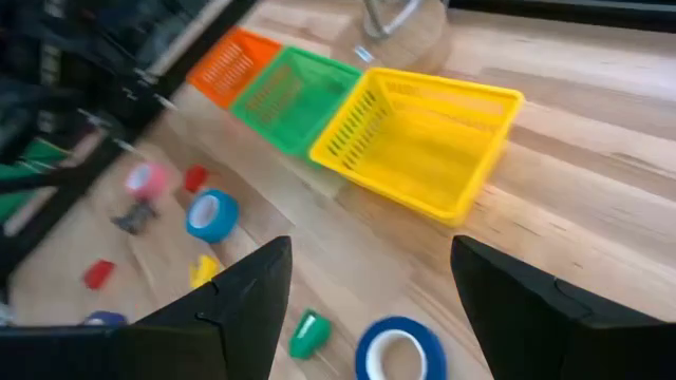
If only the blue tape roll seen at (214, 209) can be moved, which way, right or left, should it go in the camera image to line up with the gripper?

Right

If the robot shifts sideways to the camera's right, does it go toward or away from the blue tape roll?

Away from

